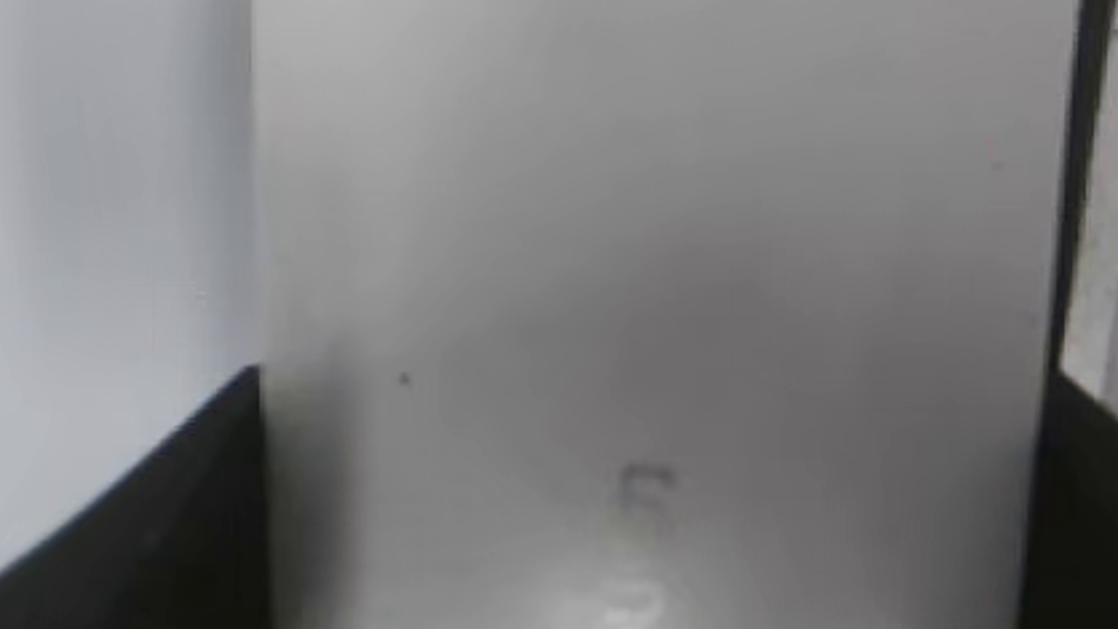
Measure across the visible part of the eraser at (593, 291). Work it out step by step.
Real size ≈ 6.1 cm
Endpoints: (263, 291), (1049, 291)
Size in the image = 1049 - 263 = 786 px
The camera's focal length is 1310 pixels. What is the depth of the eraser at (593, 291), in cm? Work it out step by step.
Depth = focal length · real size / size in the image = 1310 · 6.1 / 786 = 10.2 cm
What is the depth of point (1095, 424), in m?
0.103
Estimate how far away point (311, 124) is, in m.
0.100
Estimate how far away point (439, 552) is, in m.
0.104
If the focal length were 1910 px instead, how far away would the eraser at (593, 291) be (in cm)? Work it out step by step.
Depth = focal length · real size / size in the image = 1910 · 6.1 / 786 = 14.8 cm
